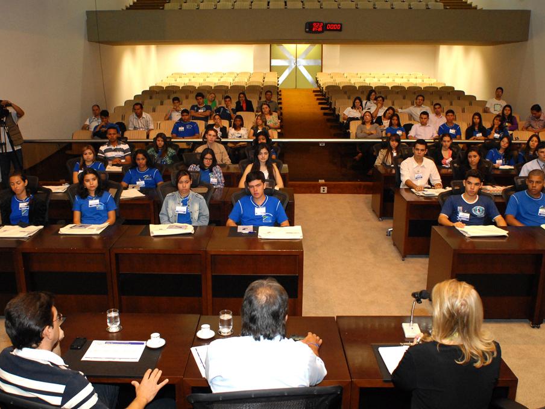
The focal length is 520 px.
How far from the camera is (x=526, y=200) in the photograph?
518cm

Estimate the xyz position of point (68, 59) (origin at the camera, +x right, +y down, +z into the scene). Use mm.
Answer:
(-4554, -3236, 11436)

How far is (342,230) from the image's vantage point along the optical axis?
7.11 metres

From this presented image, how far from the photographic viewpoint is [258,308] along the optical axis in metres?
2.17

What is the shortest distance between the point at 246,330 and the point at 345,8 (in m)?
11.9

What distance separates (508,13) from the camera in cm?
1242

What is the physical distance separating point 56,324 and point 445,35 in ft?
41.3

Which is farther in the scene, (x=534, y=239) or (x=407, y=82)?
(x=407, y=82)

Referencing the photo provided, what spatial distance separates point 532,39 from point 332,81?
238 inches

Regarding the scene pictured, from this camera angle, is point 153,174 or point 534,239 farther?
point 153,174

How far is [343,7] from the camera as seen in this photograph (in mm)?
14558

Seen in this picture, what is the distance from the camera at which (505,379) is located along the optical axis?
246 cm

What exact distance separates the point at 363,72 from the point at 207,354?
18.4 meters

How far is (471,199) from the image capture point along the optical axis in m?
5.13

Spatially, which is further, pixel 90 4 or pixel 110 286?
pixel 90 4

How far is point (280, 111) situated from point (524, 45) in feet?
20.0

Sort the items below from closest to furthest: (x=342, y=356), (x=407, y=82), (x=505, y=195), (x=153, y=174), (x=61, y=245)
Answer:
1. (x=342, y=356)
2. (x=61, y=245)
3. (x=505, y=195)
4. (x=153, y=174)
5. (x=407, y=82)

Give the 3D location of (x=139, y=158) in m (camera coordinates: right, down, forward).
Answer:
(-1.67, -0.58, 6.46)

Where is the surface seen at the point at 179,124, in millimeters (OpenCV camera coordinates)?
(-1735, -1488, 9595)

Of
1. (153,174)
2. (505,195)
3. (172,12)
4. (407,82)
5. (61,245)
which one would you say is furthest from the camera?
(407,82)

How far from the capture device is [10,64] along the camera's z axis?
29.6 ft

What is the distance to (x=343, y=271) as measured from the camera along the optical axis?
225 inches

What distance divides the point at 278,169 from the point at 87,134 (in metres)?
4.86
